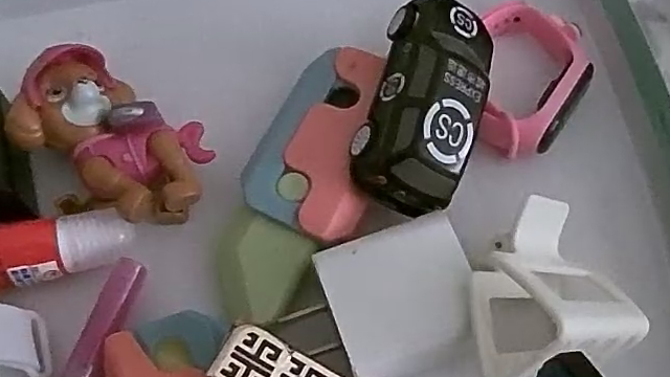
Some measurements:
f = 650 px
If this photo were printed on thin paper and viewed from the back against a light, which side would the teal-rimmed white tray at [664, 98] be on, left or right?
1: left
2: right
1
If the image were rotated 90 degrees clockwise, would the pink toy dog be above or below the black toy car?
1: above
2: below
1
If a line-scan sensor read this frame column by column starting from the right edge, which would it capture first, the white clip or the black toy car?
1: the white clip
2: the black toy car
1
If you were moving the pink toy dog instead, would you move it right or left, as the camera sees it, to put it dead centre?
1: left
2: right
2
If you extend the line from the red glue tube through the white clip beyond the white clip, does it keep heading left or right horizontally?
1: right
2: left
1
